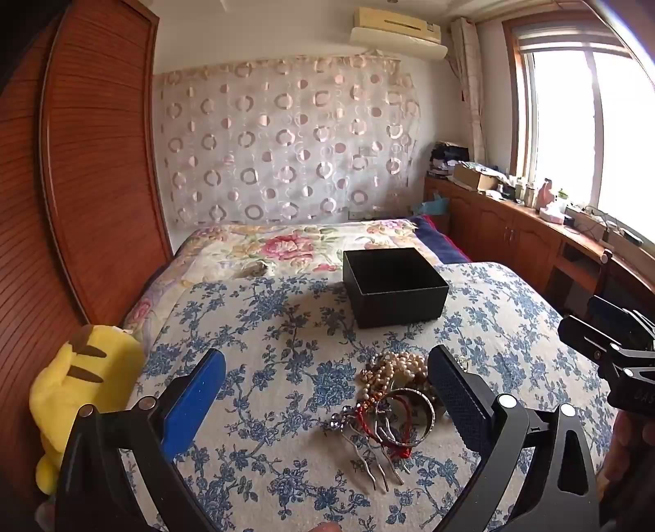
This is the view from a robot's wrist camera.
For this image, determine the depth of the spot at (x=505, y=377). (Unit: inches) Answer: 9.3 inches
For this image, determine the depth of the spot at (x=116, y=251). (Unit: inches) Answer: 28.1 inches
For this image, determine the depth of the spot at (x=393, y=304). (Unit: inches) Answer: 12.4 inches
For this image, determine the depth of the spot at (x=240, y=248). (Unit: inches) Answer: 49.3 inches
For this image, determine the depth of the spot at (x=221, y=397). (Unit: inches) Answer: 9.2 inches
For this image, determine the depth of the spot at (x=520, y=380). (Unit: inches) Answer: 8.9 inches
